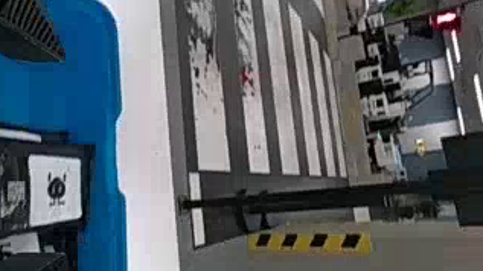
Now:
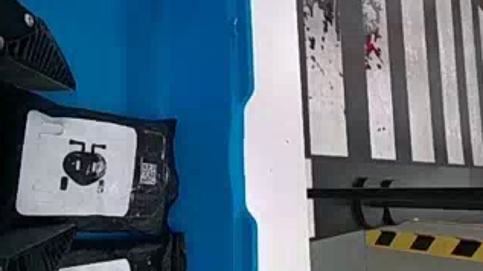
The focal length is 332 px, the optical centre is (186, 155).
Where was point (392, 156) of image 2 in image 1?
[266, 170]
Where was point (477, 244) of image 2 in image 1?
[325, 236]
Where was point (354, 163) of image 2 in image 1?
[236, 177]
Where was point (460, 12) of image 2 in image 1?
[311, 55]
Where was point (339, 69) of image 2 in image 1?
[220, 95]
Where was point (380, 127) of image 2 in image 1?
[255, 145]
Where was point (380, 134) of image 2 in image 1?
[256, 152]
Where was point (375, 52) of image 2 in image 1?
[249, 82]
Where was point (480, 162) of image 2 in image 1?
[332, 173]
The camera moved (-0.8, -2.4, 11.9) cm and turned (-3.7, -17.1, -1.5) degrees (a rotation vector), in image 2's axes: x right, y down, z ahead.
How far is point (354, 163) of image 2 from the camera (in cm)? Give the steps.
In image 1: (236, 177)
Lens distortion: small
Without the rotation = (236, 177) rotated by (3.7, 17.1, 1.5) degrees = (345, 159)
Shift in x = 345 - 354 = -9 px, too small to triangulate
Depth: about 203.1 cm
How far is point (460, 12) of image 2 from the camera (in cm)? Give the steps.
In image 1: (311, 55)
Lens distortion: small
Without the rotation = (311, 55) rotated by (3.7, 17.1, 1.5) degrees = (452, 15)
Shift in x = 452 - 460 = -8 px, too small to triangulate
Depth: about 385.6 cm
